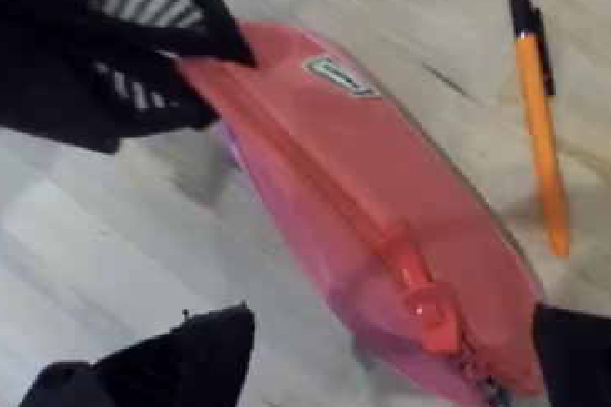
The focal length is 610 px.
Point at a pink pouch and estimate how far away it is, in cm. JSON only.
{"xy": [421, 277], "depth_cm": 23.7}
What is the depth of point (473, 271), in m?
0.258
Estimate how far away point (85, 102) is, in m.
0.243
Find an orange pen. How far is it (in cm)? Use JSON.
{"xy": [536, 77], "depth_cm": 30.4}
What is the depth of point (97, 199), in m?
0.377
